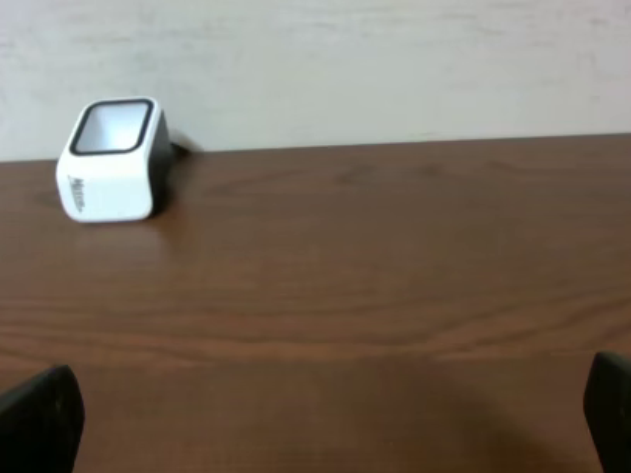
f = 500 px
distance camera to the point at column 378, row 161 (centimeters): 57.3
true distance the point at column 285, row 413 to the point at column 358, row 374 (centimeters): 5.1
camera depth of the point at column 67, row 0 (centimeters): 53.7
